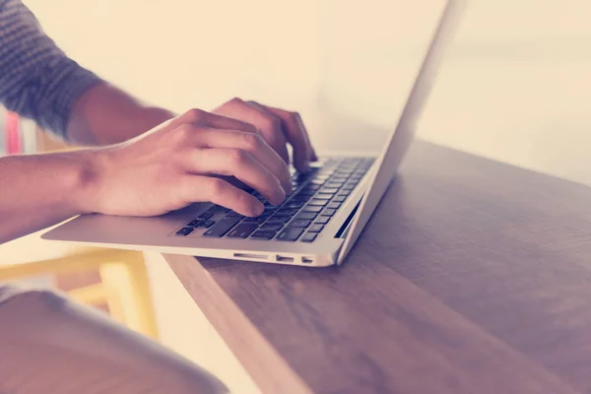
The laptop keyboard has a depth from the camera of seven hundred four millimetres.
